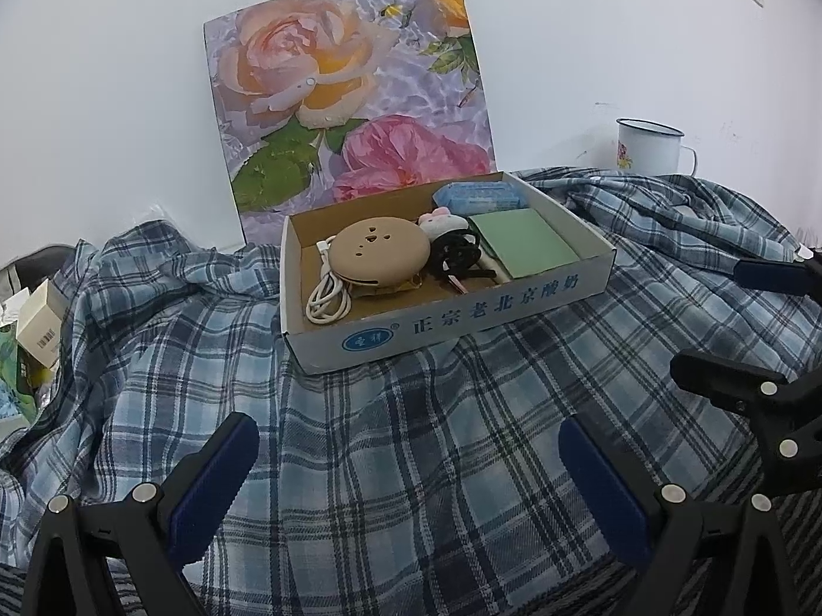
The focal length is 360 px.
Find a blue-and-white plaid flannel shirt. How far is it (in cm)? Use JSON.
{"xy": [410, 444], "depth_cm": 18.1}
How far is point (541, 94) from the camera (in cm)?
42.1
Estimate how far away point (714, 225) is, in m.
0.259
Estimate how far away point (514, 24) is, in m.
0.354
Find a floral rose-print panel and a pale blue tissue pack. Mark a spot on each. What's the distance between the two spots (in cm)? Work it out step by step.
Floral rose-print panel: at (345, 95), depth ≈ 32.7 cm
Pale blue tissue pack: at (481, 196), depth ≈ 32.5 cm
Offset in the image plane ≈ 17.7 cm
Depth offset = 32.7 - 32.5 = 0.2 cm
Total distance = sqrt(offset in the image plane^2 + depth offset^2) = sqrt(17.7^2 + 0.2^2) = 17.7 cm
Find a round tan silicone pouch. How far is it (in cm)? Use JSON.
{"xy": [380, 252], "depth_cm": 27.1}
